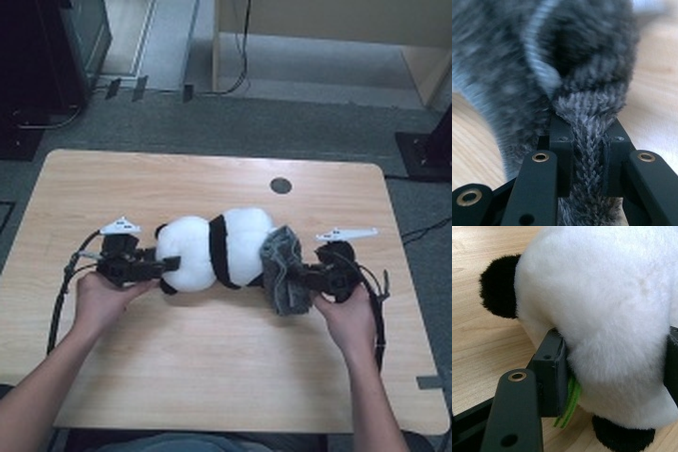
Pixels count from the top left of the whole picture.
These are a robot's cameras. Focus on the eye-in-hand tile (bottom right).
the small green strip @ (569, 403) distance to camera ... 9.5cm
the white plush @ (615, 319) camera depth ... 9.0cm
3D distance between the white plush @ (615, 319) and the small green strip @ (569, 403) ... 4.3cm
Euclidean distance the point at (550, 391) to the point at (611, 253) ... 6.5cm
